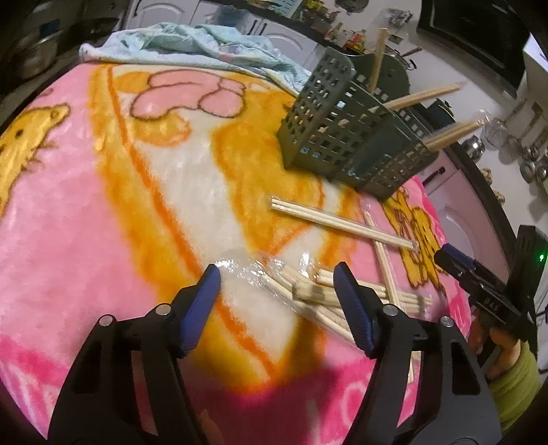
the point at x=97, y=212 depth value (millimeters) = 96
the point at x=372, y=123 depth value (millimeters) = 167
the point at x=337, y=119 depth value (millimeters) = 164
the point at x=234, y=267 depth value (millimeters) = 124
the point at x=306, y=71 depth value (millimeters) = 420
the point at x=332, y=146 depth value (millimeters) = 190
